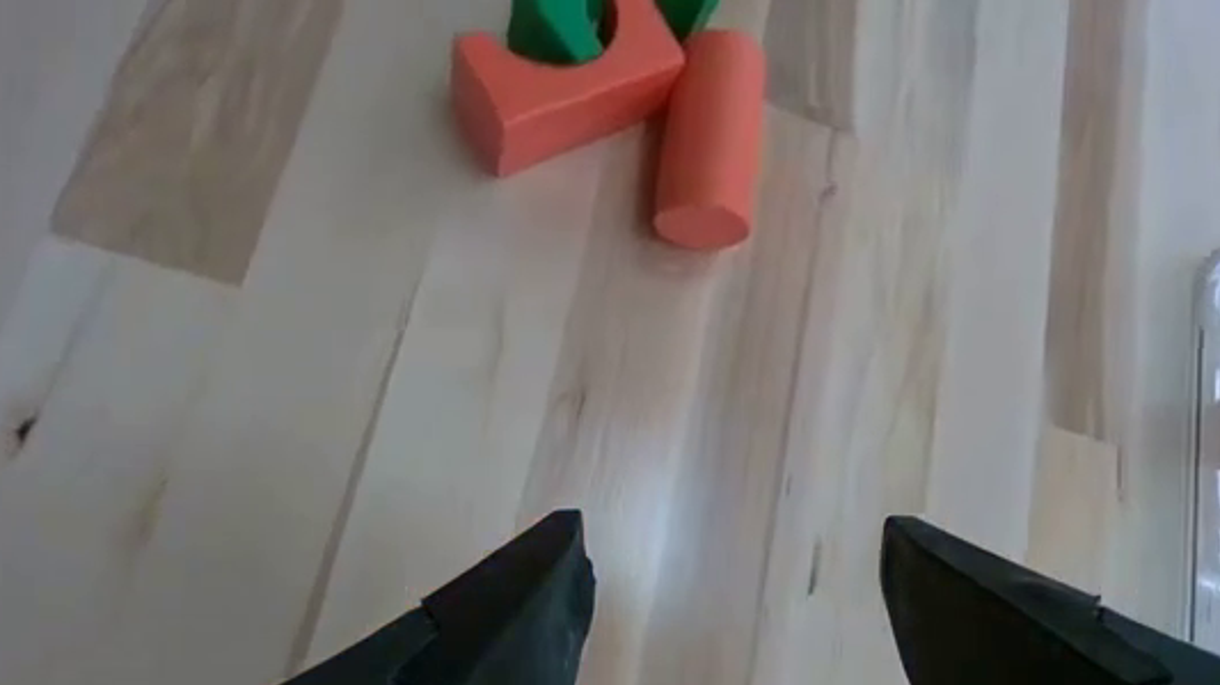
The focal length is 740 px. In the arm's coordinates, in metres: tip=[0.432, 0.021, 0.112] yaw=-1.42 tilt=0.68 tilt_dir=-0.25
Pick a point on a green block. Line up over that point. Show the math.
Green block: pixel (573, 46)
Where the gripper would land: (590, 580)
Offset right in the picture ≈ -0.018 m
Offset up in the picture ≈ 0.144 m
Picture right, in the arm's axes = (cos(yaw), sin(yaw)) = (cos(-1.42), sin(-1.42)) = (0.150, -0.989)
Picture up, in the arm's axes = (-sin(yaw), cos(yaw)) = (0.989, 0.150)
Move = offset right × picture right + offset up × picture up = -0.018 × (0.150, -0.989) + 0.144 × (0.989, 0.150) = (0.140, 0.039) m
Target = tip + move = (0.432, 0.021) + (0.140, 0.039) = (0.572, 0.060) m
Distance to move = √(0.140² + 0.039²) = 0.145 m
Already lined up (within 0.02 m)? 0.145 ≥ 0.02, so no
